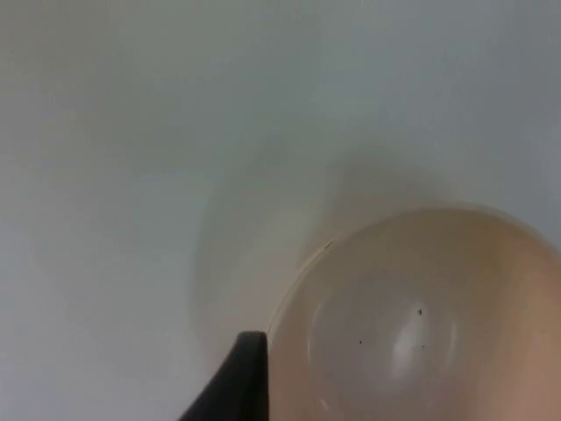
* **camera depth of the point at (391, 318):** 278 mm
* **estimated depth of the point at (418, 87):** 271 mm
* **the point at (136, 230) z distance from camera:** 246 mm
